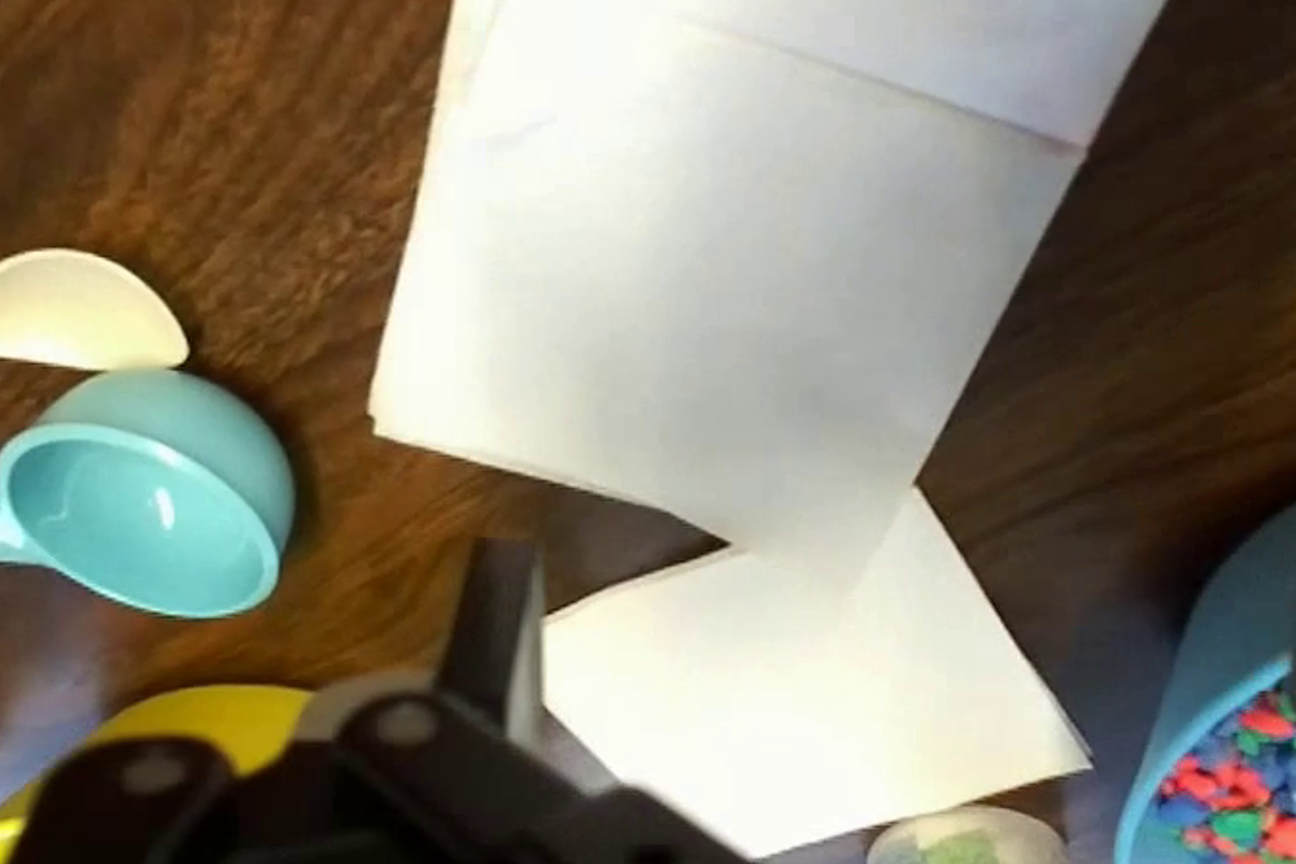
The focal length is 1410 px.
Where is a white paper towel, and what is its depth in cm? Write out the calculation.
Location: (815, 711)
Opposite edges: (597, 757), (1003, 628)
Span in pixels = sqrt((1003 - 597)^2 + (757 - 628)^2) = 426 px
Physical span ≈ 12.2 cm
Depth = focal length * physical span / span in pixels = 1410 * 12.2 / 426 = 40.4 cm
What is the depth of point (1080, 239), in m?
0.28
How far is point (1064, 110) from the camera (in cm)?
26.3
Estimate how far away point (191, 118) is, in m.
0.28
